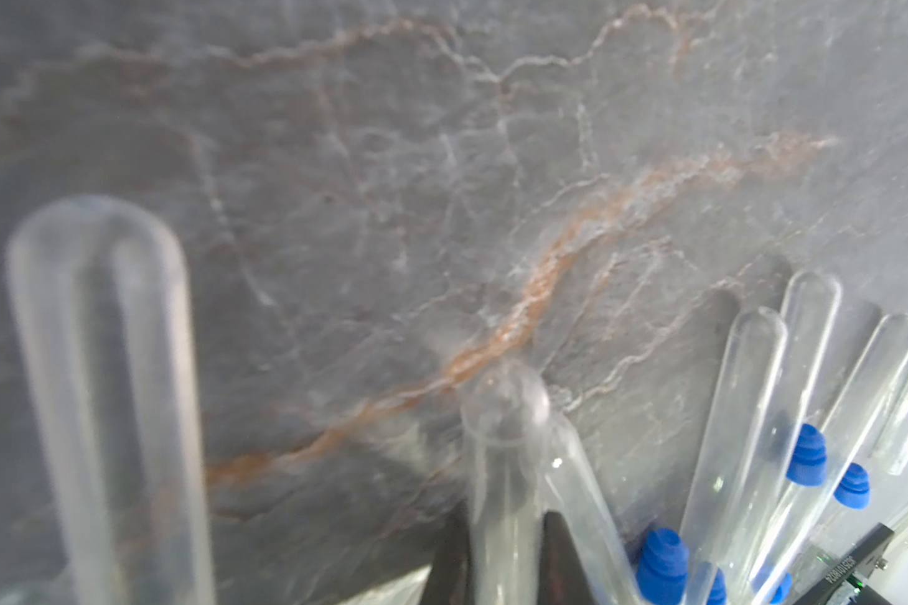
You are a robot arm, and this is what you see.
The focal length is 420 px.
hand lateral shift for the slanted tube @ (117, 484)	0.05 m left.
